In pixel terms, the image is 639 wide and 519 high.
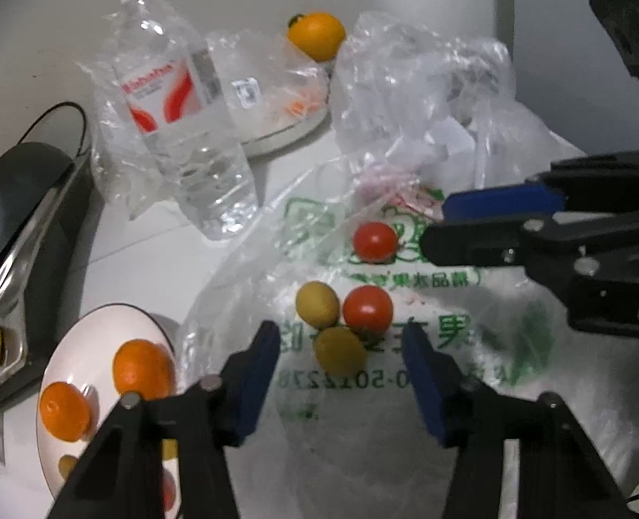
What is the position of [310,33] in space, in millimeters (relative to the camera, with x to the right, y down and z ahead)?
(-20, -341, 334)

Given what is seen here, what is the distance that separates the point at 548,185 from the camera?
9.5cm

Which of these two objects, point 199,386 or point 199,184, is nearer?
point 199,386

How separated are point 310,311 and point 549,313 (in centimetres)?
15.0

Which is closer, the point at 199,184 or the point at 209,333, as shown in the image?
the point at 209,333

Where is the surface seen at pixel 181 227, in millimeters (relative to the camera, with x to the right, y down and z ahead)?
(-139, -31, 262)

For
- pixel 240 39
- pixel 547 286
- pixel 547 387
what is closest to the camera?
pixel 547 286

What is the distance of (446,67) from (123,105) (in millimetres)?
277

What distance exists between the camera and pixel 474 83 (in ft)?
0.51

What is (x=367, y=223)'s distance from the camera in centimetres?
18.7

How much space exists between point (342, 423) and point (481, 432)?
3.62 inches

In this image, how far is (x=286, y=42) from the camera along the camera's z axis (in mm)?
247

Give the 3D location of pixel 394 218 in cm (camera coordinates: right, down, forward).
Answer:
(5.4, -3.0, 20.2)

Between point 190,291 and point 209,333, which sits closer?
point 209,333

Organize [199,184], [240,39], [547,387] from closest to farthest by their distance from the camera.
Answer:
[547,387]
[199,184]
[240,39]

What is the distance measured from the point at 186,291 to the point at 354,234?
0.14m

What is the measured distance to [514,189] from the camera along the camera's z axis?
0.10 m

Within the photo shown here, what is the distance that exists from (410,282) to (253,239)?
0.10 m

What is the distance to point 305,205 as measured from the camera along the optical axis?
188 mm

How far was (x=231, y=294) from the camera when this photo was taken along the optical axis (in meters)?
0.16

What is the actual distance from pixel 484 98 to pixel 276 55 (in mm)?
220

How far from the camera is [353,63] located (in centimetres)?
16.3

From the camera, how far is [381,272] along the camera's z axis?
0.599 ft
